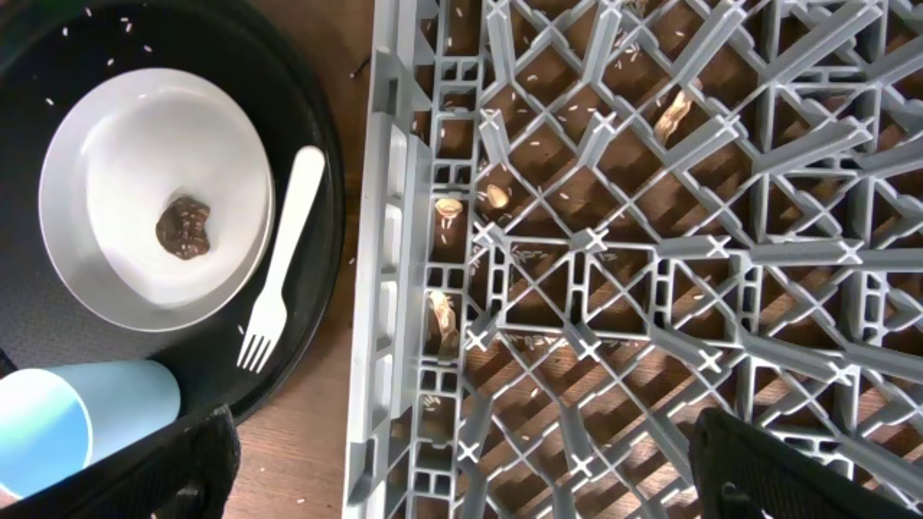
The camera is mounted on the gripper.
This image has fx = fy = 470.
If a wipe transition reveals the image starting from the right edge, is the gripper revealed after or before the light blue cup?
before
Which way should a virtual pan shift the view, right or left, so that the light blue cup drifts toward the edge?
right
